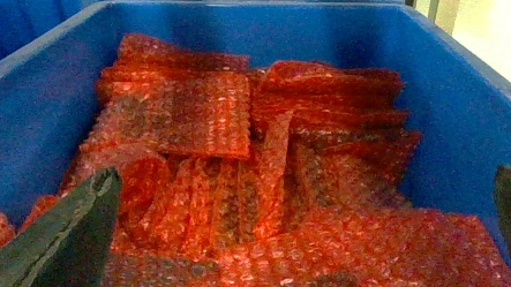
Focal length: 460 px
[request] Please say whether the large blue bin at (x=15, y=123) lies to the right of the robot's hand.
[reply] no
[request] 8cm forward along the gripper axis — would that still leave it short of the large blue bin at (x=15, y=123)?
[reply] yes
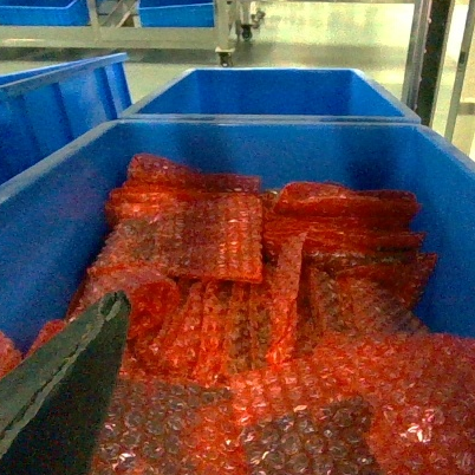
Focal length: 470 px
[request] Please say whether the large blue bin at (x=2, y=265) lies to the right of the robot's hand.
[reply] no
[request] 8cm forward along the gripper axis — would that still leave it short of the large blue bin at (x=2, y=265)?
[reply] yes
